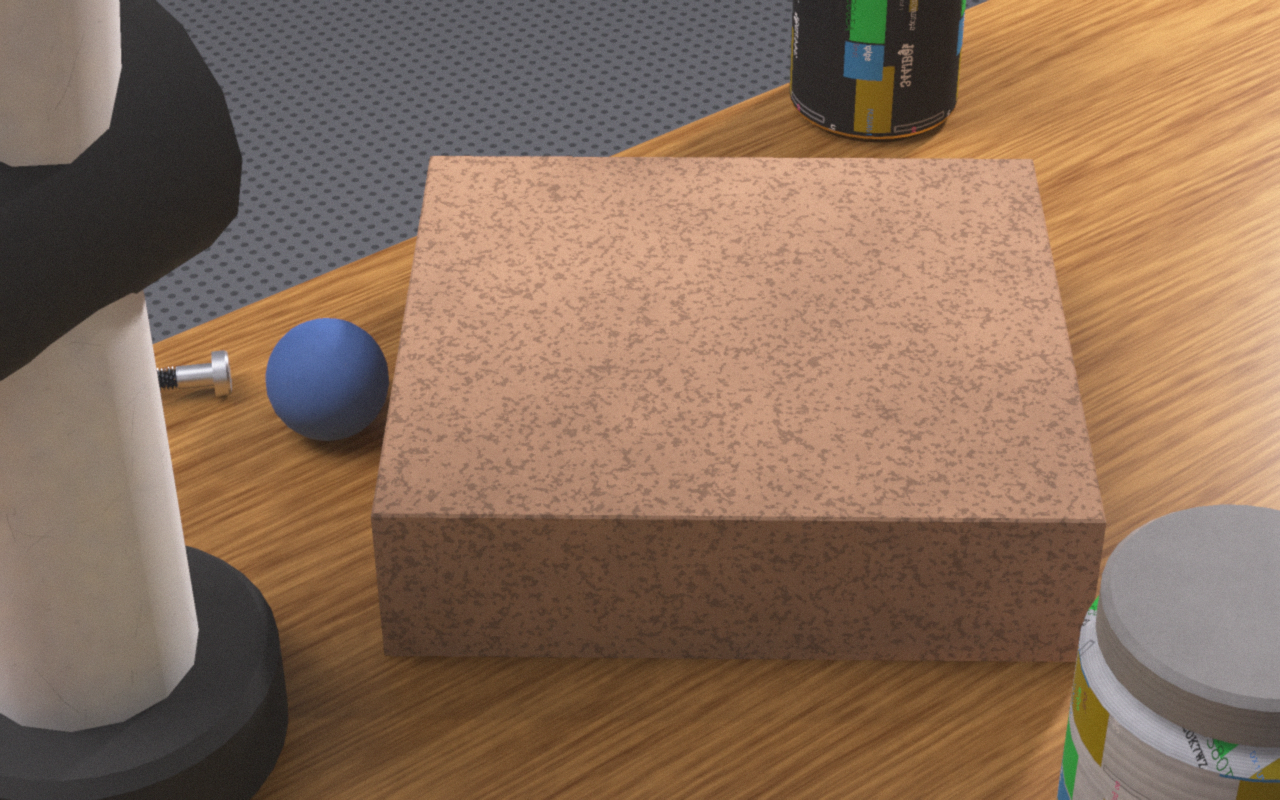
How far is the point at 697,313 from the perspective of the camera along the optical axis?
752 millimetres

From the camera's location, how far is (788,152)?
93.0 cm

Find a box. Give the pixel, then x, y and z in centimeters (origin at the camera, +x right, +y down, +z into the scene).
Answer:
[735,415], at (2.8, 0.5, 71.2)

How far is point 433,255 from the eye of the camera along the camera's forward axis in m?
0.779

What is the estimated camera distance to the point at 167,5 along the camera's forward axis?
274.3cm

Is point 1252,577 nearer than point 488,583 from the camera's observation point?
Yes

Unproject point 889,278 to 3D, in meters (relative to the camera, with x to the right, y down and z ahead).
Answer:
(0.079, -0.038, 0.767)

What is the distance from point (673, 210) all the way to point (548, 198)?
0.138 feet

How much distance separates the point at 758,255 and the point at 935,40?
6.91 inches

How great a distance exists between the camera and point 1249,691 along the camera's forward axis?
1.736ft

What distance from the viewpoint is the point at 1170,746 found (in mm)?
542

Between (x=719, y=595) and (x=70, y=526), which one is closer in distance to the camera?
(x=70, y=526)

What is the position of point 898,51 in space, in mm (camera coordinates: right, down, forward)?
(97, -130, 906)

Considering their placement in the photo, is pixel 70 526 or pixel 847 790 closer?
pixel 70 526

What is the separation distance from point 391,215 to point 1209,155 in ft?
5.078

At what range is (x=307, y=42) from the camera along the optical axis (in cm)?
267.4

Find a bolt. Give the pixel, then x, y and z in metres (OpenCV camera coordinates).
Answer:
[200,375], at (-0.146, -0.008, 0.804)

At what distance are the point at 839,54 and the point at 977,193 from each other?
0.128 metres

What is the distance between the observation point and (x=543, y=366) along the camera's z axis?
28.80 inches
